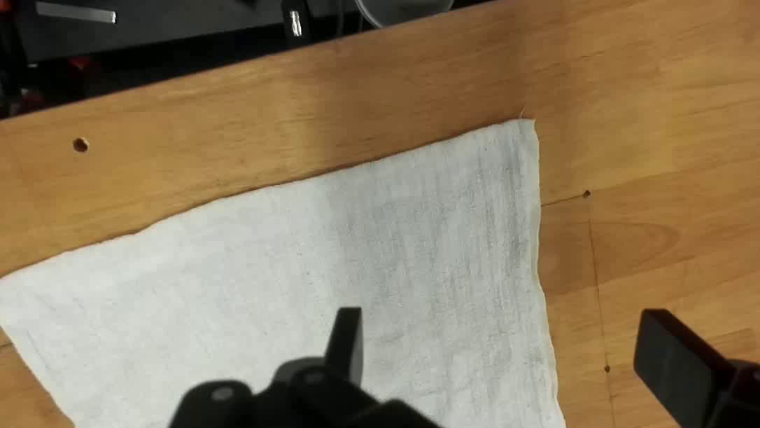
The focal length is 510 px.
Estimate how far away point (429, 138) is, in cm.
35.0
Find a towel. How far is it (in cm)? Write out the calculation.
Pixel: (432, 281)
Endpoints: (22, 357), (537, 279)
Size in the image = √((537 − 22)² + (357 − 279)²) = 521 px
Physical size ≈ 37.5 cm
Distance from the camera = focal length × physical size / size in the image = 510 × 37.5 / 521 = 36.7 cm
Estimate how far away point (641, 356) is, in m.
0.158
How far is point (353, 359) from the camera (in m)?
0.129
